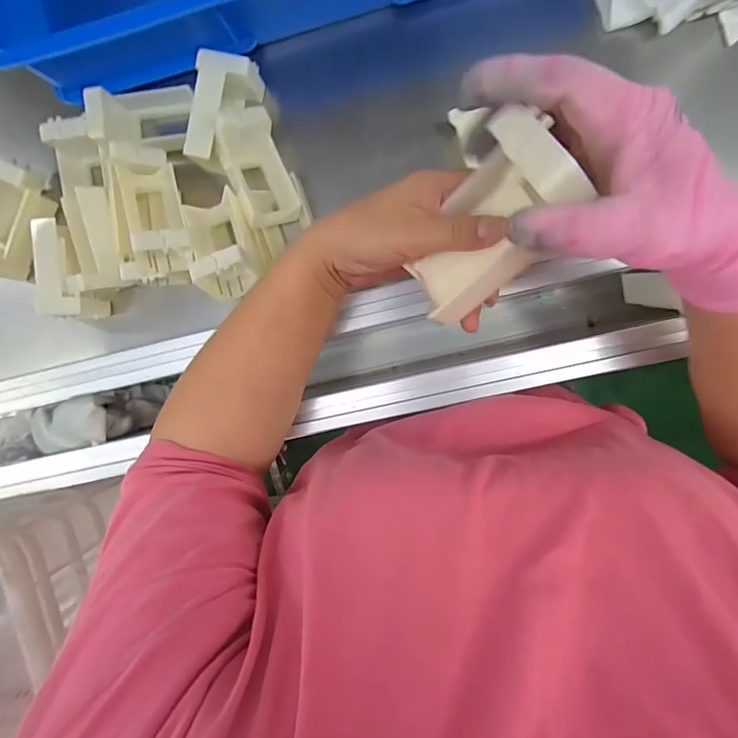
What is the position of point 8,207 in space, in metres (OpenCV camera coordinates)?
(-0.388, -0.174, 0.475)

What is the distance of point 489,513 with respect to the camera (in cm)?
22.2

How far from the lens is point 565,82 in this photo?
0.593ft

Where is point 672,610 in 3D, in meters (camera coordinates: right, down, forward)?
(0.120, 0.095, 0.174)

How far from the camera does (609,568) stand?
0.629 ft

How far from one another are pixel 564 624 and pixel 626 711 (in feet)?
0.10

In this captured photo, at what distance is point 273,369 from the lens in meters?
0.27

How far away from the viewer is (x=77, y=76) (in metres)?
0.46

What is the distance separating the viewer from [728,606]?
0.554 feet

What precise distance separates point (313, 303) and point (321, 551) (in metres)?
0.14

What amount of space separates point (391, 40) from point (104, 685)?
587 mm

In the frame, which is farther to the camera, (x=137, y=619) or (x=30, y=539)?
(x=30, y=539)

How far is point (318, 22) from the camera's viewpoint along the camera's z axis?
45.6 cm

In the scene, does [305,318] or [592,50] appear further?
[592,50]

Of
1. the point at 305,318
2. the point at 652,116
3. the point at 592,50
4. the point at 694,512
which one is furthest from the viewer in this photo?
the point at 592,50

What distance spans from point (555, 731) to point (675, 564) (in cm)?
8.3

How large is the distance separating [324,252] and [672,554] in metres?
0.22

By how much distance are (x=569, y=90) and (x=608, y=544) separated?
0.20m

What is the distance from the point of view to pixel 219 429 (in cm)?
27.1

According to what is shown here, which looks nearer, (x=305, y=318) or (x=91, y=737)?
(x=91, y=737)

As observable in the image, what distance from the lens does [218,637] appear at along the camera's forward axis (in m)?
0.18

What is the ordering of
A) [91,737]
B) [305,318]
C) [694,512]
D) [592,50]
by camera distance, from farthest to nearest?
[592,50], [305,318], [694,512], [91,737]

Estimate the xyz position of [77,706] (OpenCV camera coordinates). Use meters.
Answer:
(-0.111, 0.128, 0.167)
